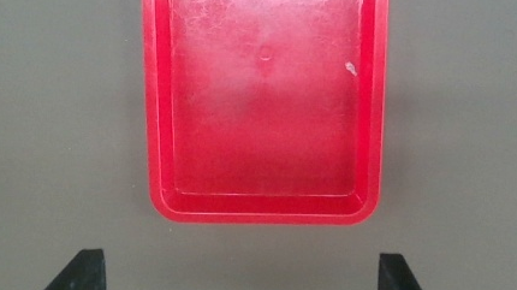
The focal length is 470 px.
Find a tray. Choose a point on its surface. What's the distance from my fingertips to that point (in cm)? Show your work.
Where the fingertips would meet: at (246, 262), depth: about 16.4 cm
Tray: at (265, 16), depth: about 52.8 cm
Ahead = object depth - fingertip depth = 52.8 - 16.4 = 36.4 cm
Right of the fingertips: about -0.3 cm
Down from the fingertips: about -14.7 cm
Distance = sqrt(ahead^2 + right^2 + down^2) = sqrt(36.4^2 + (-0.3)^2 + (-14.7)^2) = 39.3 cm
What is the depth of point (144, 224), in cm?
57.6
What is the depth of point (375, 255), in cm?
57.4
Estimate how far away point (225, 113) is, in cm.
54.8
